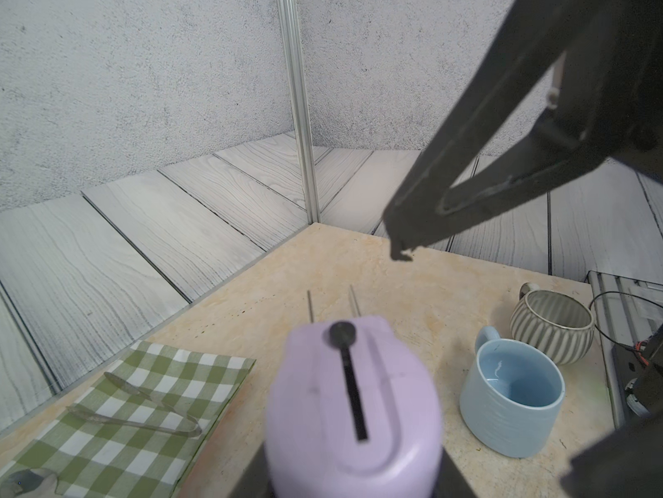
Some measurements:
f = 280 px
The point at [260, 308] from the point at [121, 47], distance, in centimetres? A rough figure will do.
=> 45cm.
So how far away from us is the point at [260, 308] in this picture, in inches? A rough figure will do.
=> 22in.
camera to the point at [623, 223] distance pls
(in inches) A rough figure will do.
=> 21in.
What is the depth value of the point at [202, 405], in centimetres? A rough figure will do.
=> 38cm.
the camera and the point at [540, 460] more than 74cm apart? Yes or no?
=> No.
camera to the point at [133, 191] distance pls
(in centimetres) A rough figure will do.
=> 50cm.
